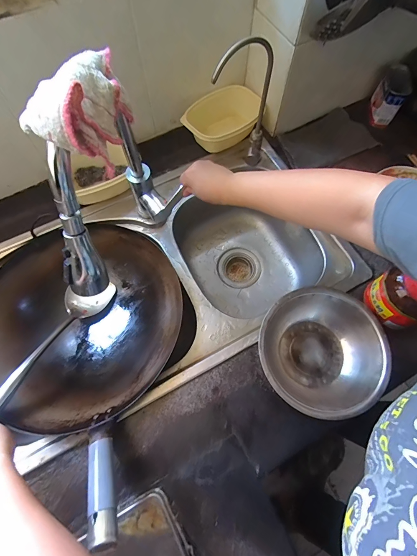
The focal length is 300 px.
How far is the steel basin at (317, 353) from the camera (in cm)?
51.1
